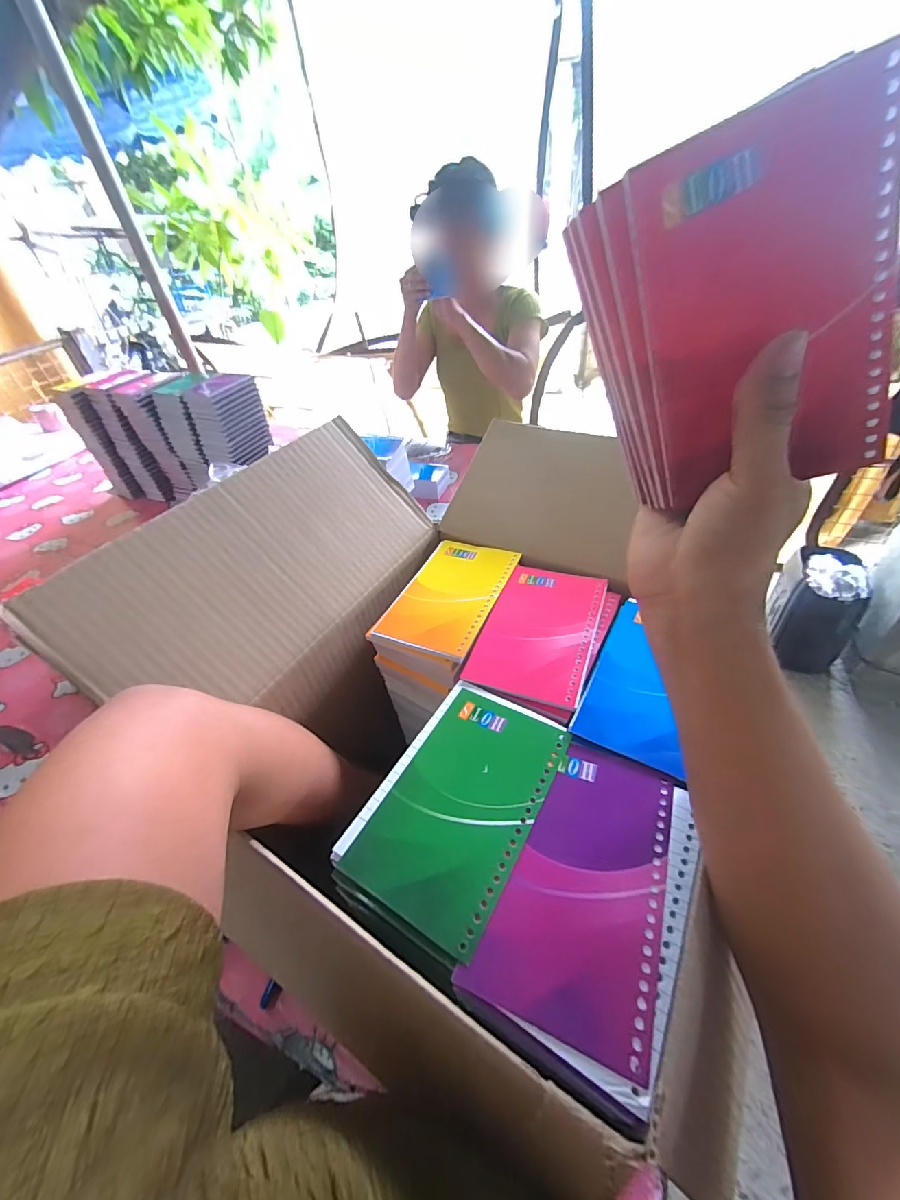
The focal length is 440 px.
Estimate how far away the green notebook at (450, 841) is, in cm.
25.3
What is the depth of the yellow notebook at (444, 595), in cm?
38.2
